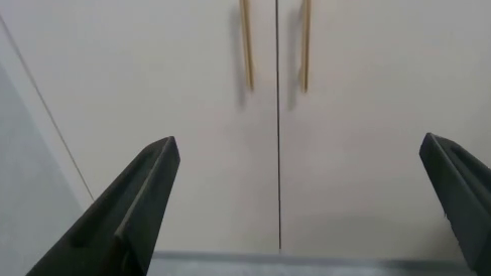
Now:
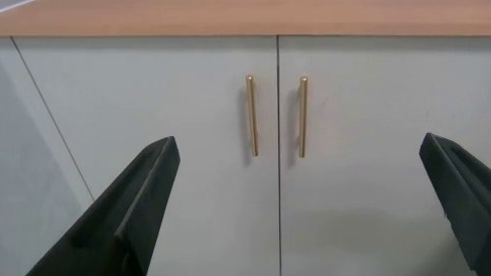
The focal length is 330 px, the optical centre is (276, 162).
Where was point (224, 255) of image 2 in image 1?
[218, 221]
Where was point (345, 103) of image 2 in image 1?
[354, 24]
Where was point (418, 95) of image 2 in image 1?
[440, 13]
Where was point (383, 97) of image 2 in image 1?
[399, 16]
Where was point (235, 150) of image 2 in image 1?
[228, 88]
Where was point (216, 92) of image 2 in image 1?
[205, 11]
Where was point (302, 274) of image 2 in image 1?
[304, 245]
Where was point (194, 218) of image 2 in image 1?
[183, 175]
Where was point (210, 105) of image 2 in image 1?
[199, 29]
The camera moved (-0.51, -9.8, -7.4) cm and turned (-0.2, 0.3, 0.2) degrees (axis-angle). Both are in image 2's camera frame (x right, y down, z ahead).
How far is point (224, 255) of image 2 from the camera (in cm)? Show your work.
Match in image 1: (218, 221)
Lens distortion: small
Without the rotation = (218, 221) rotated by (0.2, -0.3, -0.2) degrees = (216, 220)
Parallax in y = 220 − 255 = -35 px
Pixels from centre = 220 − 162 = 58 px
Depth = (focal length × move down − pixels from centre × move ahead) ÷ parallax = (330 × (-9.8) − 58 × (-7.4)) ÷ (-35) = (-3234 − (-429.2)) ÷ (-35) = -2804.8 ÷ (-35) = 80.1 cm
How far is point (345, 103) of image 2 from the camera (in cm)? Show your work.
Match in image 1: (354, 24)
Lens distortion: small
Without the rotation = (354, 24) rotated by (0.2, -0.3, -0.2) degrees = (352, 23)
Parallax in y = 23 − 103 = -80 px
Pixels from centre = 23 − 162 = -139 px
Depth = (focal length × move down − pixels from centre × move ahead) ÷ parallax = (330 × (-9.8) − (-139) × (-7.4)) ÷ (-80) = (-3234 − 1028.6) ÷ (-80) = -4262.6 ÷ (-80) = 53.3 cm
